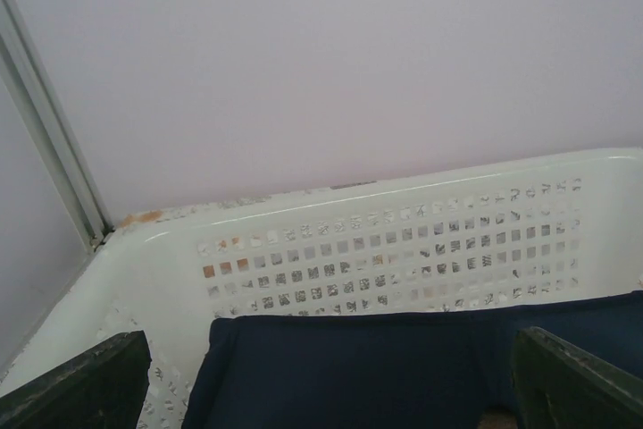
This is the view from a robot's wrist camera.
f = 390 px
How far back from the lens is the basket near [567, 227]? Answer in a sentence.
The camera is 25.6 cm from the basket.

Horizontal alignment with the basket requires moving which way, left or right? Tell me briefly.
The basket? right.

